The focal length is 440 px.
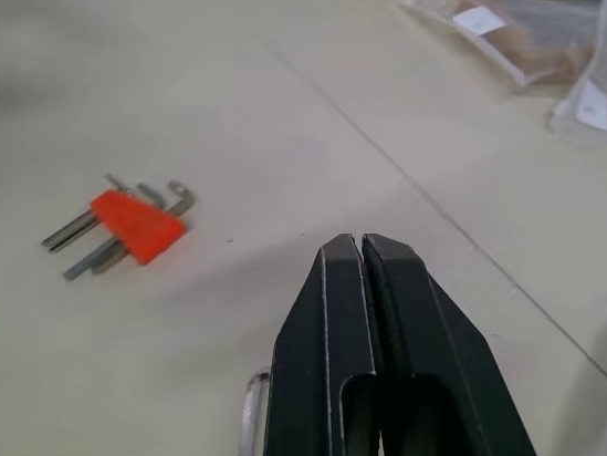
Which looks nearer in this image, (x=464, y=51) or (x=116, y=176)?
(x=116, y=176)

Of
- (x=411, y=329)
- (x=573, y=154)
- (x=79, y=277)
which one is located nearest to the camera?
(x=411, y=329)

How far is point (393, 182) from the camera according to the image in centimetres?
28.5

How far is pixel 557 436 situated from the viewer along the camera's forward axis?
19.0cm

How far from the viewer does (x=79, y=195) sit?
0.235 meters

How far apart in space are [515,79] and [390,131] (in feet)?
0.457

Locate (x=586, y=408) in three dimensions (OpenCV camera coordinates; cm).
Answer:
(13.1, 8.4, 20.2)

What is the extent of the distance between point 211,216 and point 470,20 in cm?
31.4

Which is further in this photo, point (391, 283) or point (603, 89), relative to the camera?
point (603, 89)

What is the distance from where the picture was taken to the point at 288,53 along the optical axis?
359mm

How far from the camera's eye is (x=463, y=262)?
9.92 inches

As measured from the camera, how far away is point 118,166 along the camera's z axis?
0.253m

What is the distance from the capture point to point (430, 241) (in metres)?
0.258

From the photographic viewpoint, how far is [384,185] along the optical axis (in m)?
0.282

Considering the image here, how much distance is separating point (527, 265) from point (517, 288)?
0.067 ft

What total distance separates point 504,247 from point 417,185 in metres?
0.065

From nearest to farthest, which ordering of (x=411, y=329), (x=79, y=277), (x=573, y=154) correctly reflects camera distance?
(x=411, y=329), (x=79, y=277), (x=573, y=154)

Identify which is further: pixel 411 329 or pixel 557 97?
pixel 557 97

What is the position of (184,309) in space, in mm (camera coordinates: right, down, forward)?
(-56, 38, 205)

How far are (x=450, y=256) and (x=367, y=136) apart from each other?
4.17 inches

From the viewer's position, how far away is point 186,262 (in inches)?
8.71

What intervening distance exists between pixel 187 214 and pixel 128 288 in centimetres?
5.3

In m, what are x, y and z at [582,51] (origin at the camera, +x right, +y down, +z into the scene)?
(0.256, -0.162, 0.403)
